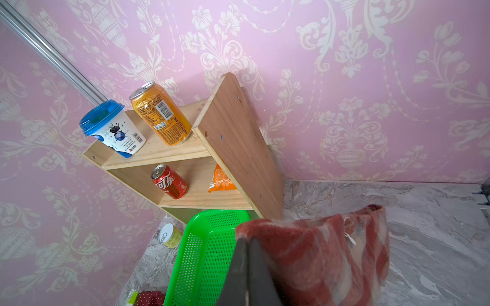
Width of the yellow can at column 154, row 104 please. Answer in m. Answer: ~0.063 m
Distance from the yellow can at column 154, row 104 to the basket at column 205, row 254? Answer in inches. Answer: ~22.3 in
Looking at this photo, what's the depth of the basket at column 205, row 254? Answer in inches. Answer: ~25.8 in
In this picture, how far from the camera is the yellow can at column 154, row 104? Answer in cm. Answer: ~30.9 cm
